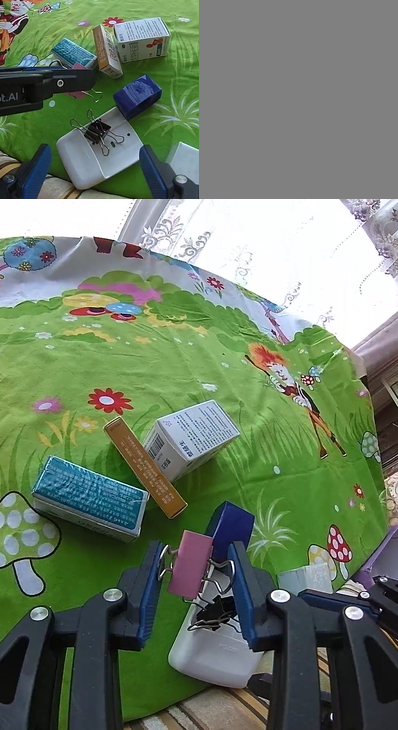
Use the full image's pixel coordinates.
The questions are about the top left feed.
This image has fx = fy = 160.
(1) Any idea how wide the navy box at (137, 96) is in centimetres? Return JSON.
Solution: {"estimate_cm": 3.4}
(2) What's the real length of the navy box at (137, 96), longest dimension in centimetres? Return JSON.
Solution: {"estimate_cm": 5.0}
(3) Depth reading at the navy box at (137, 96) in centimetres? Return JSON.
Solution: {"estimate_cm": 16.9}
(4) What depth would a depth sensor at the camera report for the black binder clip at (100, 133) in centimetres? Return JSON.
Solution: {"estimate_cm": 16.2}
